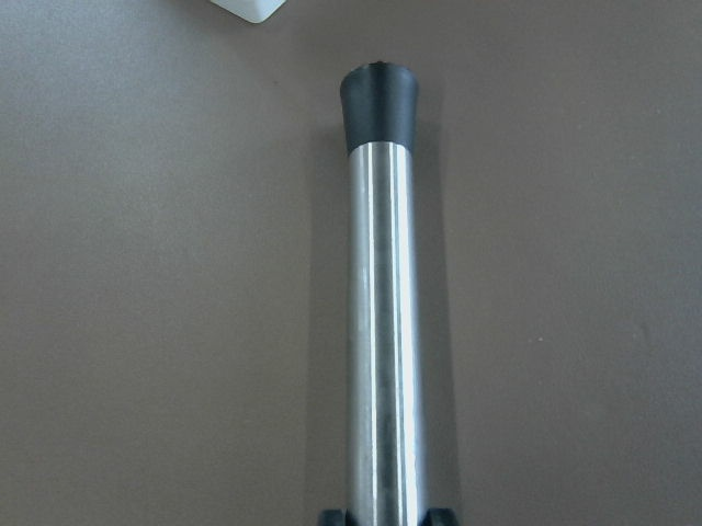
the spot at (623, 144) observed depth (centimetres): 20.8
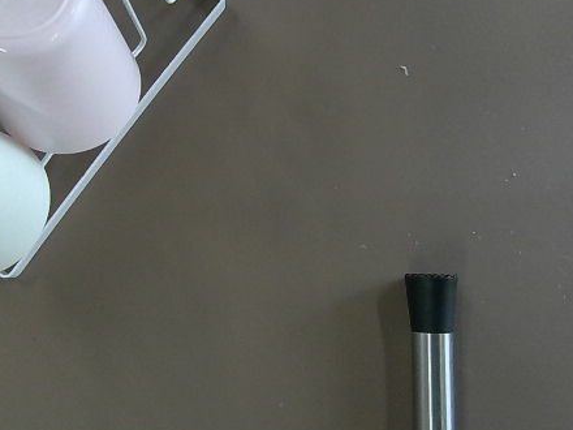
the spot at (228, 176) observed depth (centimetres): 39.1
